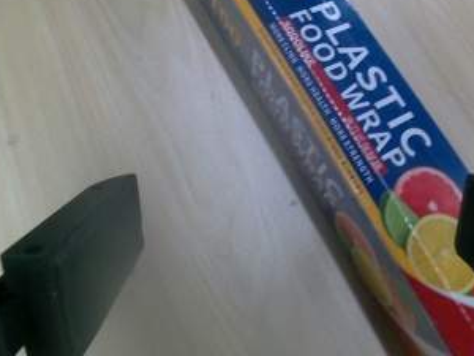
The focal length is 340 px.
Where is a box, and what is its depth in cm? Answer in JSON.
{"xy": [381, 168], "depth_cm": 14.2}
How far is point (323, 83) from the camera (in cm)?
15.1
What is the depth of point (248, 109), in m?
0.20
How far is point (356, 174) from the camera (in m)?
0.14
